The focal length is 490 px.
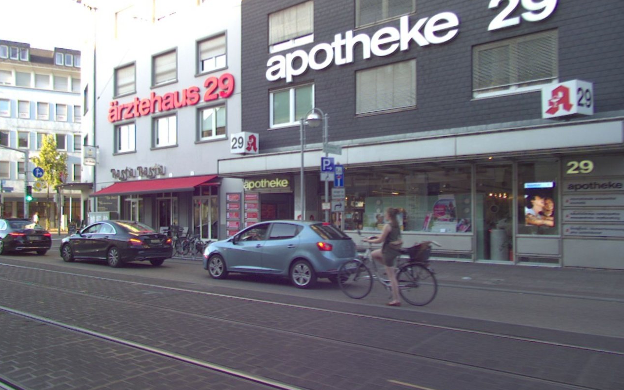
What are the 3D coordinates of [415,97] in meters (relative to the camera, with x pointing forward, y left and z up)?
(16.62, -3.31, 3.11)

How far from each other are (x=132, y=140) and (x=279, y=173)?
11677 mm

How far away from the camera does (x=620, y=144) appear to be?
12.3m

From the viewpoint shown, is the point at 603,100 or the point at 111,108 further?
the point at 111,108

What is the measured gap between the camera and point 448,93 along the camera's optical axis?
15928mm

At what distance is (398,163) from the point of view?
49.6 feet

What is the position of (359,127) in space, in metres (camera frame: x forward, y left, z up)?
(17.63, -1.63, 2.31)

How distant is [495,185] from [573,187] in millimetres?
7117

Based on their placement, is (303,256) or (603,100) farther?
(603,100)

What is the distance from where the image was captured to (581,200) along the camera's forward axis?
1405cm

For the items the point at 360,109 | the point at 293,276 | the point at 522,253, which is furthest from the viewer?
the point at 360,109

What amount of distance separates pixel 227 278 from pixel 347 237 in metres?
3.06

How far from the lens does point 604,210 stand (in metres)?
13.8

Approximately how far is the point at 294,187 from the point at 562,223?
891 centimetres

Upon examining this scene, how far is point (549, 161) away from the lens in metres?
15.2

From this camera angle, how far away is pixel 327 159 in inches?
648

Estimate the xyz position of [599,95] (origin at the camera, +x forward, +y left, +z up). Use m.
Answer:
(13.86, -7.36, 2.50)

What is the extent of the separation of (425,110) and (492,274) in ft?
18.6

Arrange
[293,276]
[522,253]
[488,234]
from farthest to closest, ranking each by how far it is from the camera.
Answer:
[488,234] > [522,253] > [293,276]

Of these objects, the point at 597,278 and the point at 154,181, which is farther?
the point at 154,181

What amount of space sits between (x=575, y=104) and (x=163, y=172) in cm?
1719

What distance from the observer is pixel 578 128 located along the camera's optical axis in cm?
1272

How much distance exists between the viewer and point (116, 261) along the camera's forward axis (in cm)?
1361
